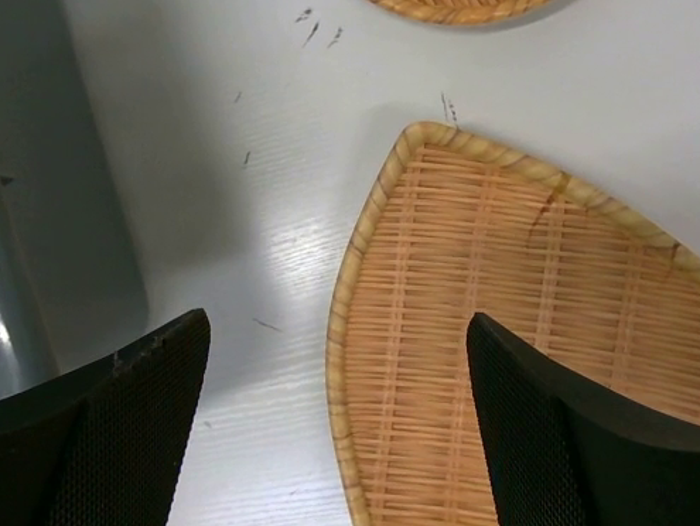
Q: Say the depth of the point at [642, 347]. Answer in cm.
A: The point at [642, 347] sits about 27.1 centimetres away.
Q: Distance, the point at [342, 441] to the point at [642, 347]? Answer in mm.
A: Roughly 158 millimetres in a straight line.
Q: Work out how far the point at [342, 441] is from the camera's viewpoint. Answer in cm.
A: Around 29.2 centimetres.
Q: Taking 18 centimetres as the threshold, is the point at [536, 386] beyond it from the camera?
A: no
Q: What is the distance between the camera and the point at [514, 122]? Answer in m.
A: Approximately 0.294 metres.
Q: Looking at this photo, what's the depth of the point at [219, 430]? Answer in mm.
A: It's 334 millimetres away.
